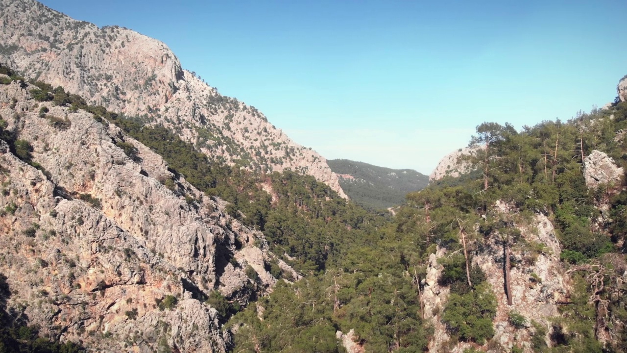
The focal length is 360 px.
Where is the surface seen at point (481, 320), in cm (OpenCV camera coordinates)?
(1377, 1180, 2933)

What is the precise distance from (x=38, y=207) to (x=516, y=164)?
199 ft

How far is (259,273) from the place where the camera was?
63.5m

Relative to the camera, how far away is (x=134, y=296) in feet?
152

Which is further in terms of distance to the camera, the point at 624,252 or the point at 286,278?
the point at 286,278

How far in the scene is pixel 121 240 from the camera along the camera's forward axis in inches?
1898

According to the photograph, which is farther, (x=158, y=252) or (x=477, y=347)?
(x=158, y=252)

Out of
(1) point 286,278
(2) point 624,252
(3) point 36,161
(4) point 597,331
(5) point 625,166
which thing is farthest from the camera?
(1) point 286,278

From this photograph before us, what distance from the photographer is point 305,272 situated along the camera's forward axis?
77250 millimetres

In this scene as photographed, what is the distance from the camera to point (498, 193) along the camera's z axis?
36656mm

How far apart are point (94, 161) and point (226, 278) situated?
27.4 meters

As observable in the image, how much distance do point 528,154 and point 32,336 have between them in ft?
199

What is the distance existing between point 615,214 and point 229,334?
45.4 meters

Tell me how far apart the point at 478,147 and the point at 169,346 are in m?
45.8

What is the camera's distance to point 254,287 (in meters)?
60.1

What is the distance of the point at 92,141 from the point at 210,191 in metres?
26.7

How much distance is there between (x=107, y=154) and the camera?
5600cm

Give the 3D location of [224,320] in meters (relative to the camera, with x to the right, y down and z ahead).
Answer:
(-12.92, 20.89, 52.09)

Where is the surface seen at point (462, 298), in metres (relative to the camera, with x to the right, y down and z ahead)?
(12.96, 10.61, 31.25)

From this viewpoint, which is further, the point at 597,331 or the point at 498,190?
the point at 498,190

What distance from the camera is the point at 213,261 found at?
56312 mm

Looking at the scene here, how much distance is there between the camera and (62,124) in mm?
57156

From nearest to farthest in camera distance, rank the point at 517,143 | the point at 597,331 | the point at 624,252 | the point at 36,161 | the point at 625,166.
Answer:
the point at 597,331 → the point at 624,252 → the point at 625,166 → the point at 517,143 → the point at 36,161
